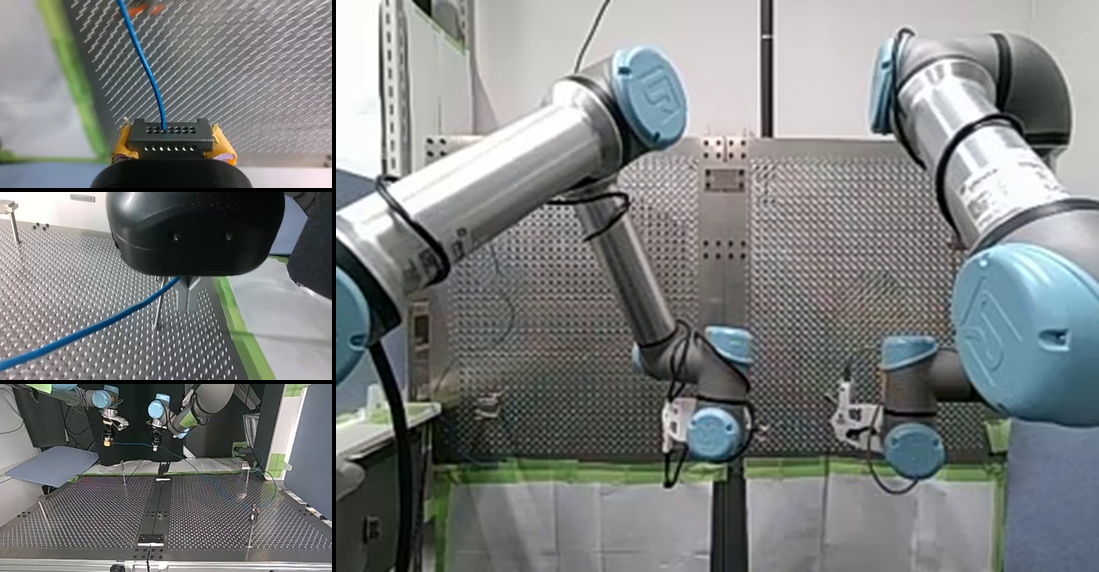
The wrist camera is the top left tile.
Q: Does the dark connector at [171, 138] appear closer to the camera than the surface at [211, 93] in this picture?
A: yes
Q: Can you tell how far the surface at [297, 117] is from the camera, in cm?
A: about 48.3 centimeters
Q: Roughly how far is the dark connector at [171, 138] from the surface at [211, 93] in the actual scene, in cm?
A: about 36.1 centimeters
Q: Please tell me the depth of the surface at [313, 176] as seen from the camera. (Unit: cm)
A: about 59.9 centimeters
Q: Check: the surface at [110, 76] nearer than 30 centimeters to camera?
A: no
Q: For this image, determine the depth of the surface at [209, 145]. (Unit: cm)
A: about 11.2 centimeters
